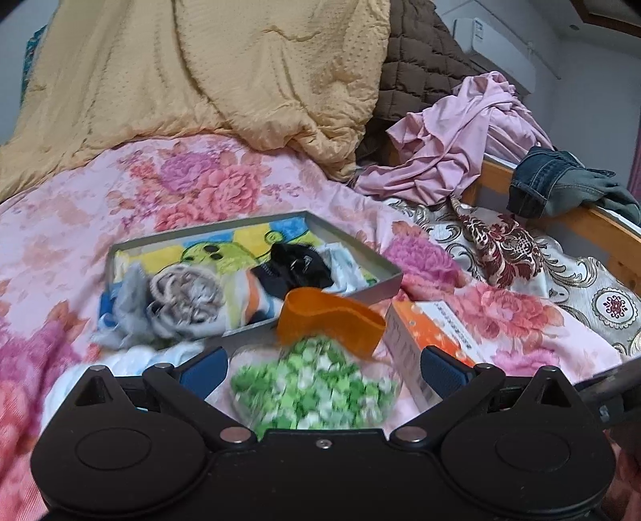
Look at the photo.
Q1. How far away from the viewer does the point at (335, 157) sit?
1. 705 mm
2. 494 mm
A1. 1

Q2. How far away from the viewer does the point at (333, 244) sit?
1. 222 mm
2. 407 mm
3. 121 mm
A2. 2

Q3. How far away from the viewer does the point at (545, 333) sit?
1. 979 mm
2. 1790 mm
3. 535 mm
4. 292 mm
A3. 4

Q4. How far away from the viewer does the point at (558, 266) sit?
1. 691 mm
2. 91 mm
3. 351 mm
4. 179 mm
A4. 3

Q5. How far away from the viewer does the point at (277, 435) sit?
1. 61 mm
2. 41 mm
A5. 1

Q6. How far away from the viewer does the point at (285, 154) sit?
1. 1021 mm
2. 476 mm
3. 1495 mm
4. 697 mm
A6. 4

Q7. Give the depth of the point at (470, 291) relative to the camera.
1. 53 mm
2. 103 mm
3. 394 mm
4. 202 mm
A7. 3

